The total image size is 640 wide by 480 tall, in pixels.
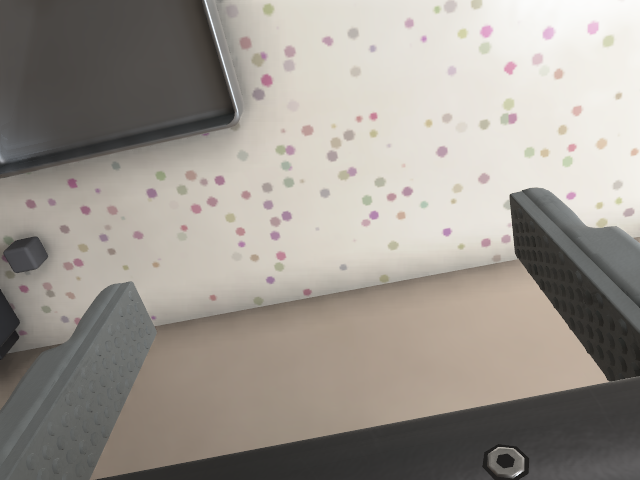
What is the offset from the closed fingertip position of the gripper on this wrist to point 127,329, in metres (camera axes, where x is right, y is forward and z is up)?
(-0.054, -0.008, -0.017)

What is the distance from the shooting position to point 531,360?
34.0 centimetres

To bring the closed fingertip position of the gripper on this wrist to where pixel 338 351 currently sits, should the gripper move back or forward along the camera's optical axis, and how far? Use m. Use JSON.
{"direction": "forward", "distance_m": 0.237}

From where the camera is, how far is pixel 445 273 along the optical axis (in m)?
0.449

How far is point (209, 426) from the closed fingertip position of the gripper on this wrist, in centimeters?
24.3

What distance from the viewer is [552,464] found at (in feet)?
0.176

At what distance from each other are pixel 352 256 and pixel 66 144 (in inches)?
9.51

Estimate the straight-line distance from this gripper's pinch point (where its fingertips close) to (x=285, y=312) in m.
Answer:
0.304

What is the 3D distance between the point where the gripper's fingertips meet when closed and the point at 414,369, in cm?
22.9

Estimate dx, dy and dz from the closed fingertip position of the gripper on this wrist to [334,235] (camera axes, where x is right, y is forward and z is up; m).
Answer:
(0.012, 0.280, 0.012)

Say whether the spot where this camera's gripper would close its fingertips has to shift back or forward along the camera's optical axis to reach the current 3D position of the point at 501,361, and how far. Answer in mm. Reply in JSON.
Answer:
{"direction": "forward", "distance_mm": 193}

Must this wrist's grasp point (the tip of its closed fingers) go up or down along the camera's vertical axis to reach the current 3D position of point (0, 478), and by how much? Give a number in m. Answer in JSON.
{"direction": "down", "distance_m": 0.035}

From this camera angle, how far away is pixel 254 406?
35.8 cm

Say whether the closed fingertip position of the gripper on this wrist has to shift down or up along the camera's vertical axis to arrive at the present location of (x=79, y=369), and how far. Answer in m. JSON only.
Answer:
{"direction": "down", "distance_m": 0.022}

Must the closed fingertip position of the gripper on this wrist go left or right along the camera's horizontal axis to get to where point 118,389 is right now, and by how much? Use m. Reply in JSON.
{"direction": "left", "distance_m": 0.052}

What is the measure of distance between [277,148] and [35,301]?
26.4 centimetres

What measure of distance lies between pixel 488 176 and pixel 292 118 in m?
0.161

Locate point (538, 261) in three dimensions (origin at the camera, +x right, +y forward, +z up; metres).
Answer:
(0.054, 0.127, -0.005)

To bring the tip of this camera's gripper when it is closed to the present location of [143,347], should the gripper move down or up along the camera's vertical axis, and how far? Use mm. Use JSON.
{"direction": "down", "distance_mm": 23}

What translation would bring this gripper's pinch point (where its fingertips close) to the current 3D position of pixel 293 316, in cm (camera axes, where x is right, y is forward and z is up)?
(-2.3, 28.9, -5.8)
